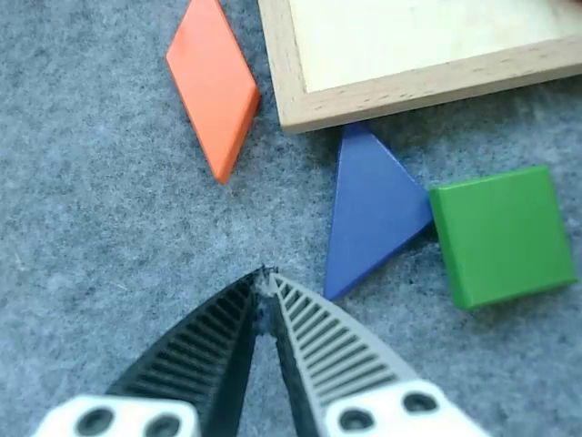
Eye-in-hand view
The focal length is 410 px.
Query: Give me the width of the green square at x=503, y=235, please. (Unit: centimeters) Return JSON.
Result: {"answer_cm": 3.4}
